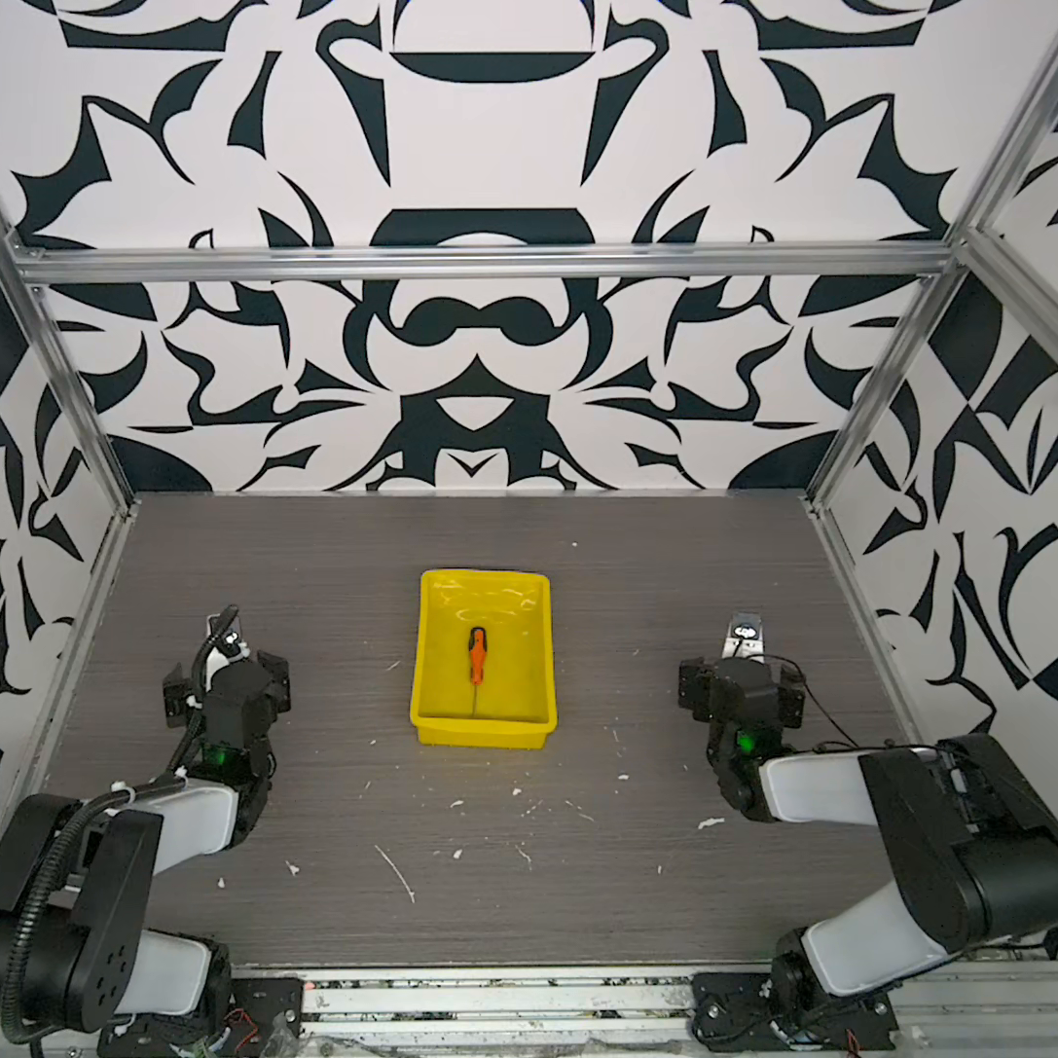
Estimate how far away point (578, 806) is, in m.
0.901
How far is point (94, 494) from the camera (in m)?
1.234
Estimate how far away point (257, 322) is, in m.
1.024
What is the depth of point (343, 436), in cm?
118.9
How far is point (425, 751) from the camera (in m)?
0.948
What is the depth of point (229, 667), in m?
0.742
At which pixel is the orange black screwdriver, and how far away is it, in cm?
(478, 639), 102.7 cm
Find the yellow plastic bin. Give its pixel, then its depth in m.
(512, 705), 0.990 m
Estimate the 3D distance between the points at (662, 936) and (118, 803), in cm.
60.0
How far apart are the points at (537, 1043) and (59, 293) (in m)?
1.083
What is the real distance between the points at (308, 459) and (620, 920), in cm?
82.1
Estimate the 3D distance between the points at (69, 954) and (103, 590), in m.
0.830
